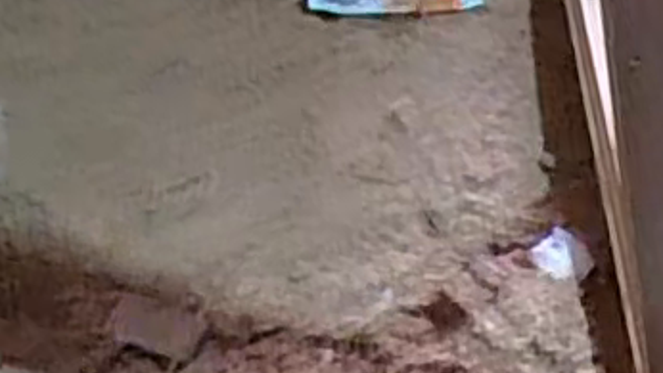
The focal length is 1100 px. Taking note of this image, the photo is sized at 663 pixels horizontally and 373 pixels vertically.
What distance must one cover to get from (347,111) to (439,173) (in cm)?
8.6

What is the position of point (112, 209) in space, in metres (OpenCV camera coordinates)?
(-0.141, 0.014, 0.732)

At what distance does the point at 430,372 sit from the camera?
650mm

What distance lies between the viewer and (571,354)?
652mm

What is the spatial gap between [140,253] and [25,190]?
86 mm

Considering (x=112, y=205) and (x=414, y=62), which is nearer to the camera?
(x=112, y=205)

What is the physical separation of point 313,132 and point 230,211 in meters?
0.089

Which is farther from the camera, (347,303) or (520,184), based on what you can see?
(520,184)

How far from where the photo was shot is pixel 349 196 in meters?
0.747

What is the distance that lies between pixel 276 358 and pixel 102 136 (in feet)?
0.688

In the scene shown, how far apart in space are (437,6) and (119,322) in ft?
1.257

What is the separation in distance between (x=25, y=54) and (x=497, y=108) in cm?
34.4

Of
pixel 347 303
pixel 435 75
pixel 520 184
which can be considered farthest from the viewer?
pixel 435 75

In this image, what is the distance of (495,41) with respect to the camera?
33.87 inches

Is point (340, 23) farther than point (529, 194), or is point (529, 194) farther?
point (340, 23)

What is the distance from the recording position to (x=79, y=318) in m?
0.677

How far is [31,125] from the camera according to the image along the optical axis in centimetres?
76.6

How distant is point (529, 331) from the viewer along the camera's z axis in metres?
0.665

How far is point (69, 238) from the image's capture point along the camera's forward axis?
71.2 cm

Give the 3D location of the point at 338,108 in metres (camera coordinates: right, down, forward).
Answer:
(0.005, -0.057, 0.803)

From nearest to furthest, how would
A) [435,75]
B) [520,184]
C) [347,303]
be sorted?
1. [347,303]
2. [520,184]
3. [435,75]

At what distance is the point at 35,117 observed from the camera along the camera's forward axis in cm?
77.4

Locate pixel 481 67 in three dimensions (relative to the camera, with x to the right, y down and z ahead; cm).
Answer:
(11.7, -9.3, 84.7)
